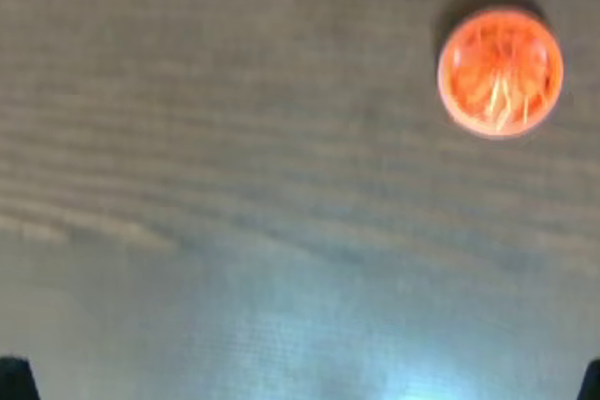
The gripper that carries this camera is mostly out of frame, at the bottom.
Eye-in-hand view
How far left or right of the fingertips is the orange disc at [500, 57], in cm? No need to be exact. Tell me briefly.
Best guess: 9 cm right.
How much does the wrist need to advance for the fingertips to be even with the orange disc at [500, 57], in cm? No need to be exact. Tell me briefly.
The orange disc at [500, 57]: 17 cm.
